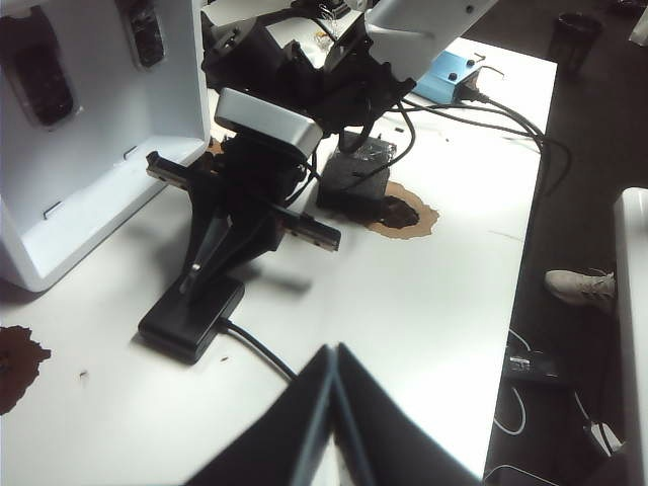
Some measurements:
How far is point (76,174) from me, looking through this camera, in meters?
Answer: 0.421 meters
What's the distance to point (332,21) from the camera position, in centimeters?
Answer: 74.7 centimeters
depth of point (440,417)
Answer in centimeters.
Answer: 33.8 centimeters
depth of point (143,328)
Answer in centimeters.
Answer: 34.3 centimeters
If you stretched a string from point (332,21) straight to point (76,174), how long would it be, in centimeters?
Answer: 49.9 centimeters
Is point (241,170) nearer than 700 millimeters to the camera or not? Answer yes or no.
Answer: yes
